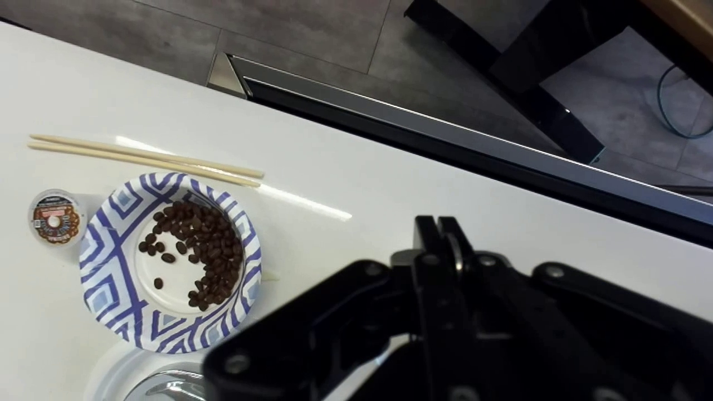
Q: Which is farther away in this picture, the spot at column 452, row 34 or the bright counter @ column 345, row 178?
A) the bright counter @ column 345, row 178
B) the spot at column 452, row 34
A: B
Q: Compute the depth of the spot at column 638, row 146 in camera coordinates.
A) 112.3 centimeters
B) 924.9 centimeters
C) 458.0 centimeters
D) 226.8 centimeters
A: A
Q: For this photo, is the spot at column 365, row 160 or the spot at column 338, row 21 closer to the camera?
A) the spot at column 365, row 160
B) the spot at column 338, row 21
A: A
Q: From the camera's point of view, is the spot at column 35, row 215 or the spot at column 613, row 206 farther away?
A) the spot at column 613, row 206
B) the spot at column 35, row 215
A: A
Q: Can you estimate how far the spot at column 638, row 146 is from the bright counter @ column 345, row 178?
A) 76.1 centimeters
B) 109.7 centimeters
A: B
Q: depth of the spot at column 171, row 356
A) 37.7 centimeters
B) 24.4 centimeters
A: A
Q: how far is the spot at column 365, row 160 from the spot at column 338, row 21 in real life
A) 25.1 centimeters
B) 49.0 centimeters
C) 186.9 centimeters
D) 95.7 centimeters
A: D
